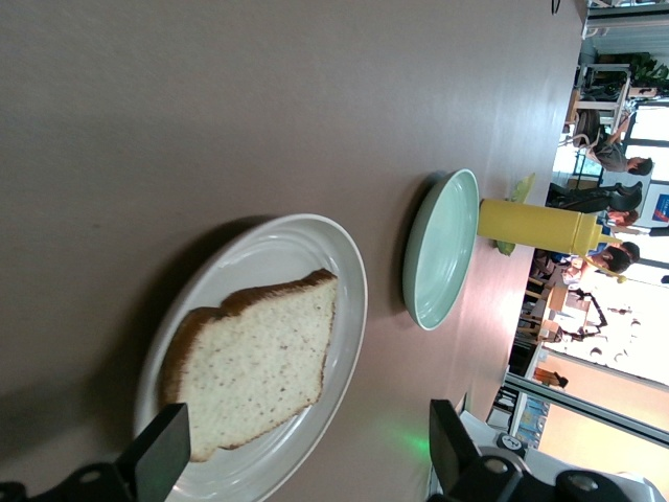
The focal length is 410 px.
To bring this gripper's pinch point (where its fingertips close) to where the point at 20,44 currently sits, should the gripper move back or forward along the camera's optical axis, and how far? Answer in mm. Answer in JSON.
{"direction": "back", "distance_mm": 27}

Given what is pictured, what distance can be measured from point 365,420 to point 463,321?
0.353 m

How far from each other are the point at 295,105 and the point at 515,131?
0.632 m

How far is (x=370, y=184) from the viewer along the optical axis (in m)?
0.350

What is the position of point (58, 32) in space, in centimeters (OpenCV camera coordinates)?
(-10.1, -8.0, 14.4)

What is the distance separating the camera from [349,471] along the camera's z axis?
458 millimetres

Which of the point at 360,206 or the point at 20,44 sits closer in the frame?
the point at 20,44

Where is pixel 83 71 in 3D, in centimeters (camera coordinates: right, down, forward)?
(-9.8, -7.0, 15.4)

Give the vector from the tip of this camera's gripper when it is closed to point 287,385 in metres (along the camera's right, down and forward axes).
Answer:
(-0.025, 0.030, 0.122)

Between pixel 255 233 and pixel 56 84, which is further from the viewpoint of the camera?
pixel 255 233

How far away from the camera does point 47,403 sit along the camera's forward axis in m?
0.170

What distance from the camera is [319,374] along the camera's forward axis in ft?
1.043

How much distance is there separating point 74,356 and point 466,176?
43.2 cm

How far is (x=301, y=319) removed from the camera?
28.3 centimetres

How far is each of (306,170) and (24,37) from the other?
164mm

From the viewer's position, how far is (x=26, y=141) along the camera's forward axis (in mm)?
144

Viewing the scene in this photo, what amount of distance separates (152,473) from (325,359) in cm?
20.6

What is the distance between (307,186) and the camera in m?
0.281

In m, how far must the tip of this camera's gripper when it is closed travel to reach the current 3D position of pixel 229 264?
0.097

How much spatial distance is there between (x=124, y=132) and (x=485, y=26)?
0.481 metres

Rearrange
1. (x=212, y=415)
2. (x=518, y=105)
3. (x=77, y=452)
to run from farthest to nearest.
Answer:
(x=518, y=105) → (x=212, y=415) → (x=77, y=452)

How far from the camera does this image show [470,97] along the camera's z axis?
20.05 inches

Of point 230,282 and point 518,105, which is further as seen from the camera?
point 518,105

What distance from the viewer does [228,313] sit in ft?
0.746

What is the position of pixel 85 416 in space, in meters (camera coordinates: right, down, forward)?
(-0.116, 0.074, 0.185)

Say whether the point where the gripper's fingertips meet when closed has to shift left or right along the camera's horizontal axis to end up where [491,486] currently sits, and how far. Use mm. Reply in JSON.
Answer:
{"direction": "right", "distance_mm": 47}

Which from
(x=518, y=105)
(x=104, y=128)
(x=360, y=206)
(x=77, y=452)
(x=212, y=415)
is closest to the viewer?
(x=104, y=128)
